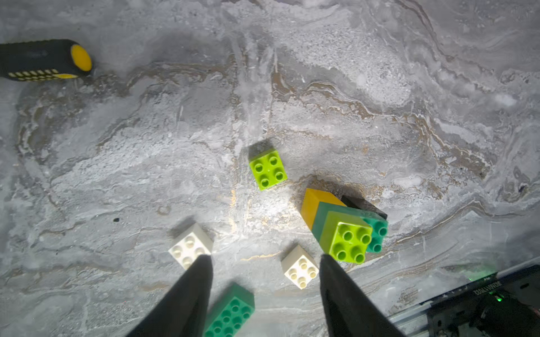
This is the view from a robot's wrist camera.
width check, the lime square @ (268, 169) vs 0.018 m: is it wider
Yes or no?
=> yes
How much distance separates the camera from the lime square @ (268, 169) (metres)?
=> Looks like 0.193 m.
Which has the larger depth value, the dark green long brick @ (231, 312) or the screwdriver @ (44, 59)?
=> The dark green long brick, by depth.
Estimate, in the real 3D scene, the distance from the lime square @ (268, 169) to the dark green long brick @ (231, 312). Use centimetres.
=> About 16.4 cm, straight-line.
